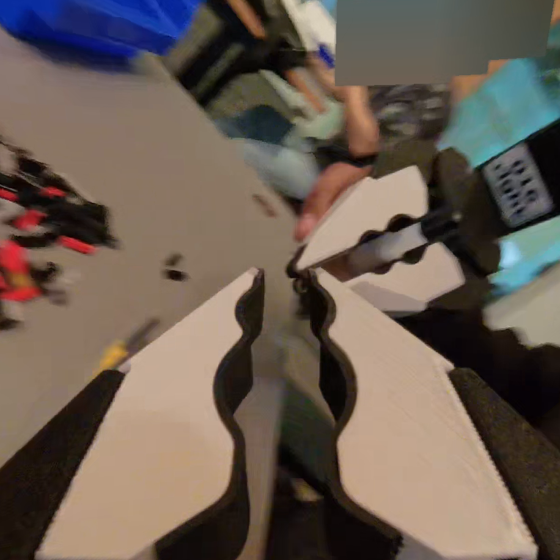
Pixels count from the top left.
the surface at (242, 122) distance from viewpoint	223.6 cm.
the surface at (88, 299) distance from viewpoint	23.7 cm.
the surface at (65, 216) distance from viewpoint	25.4 cm.
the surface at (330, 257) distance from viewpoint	19.5 cm.
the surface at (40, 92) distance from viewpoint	33.0 cm.
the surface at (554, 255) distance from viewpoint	405.2 cm.
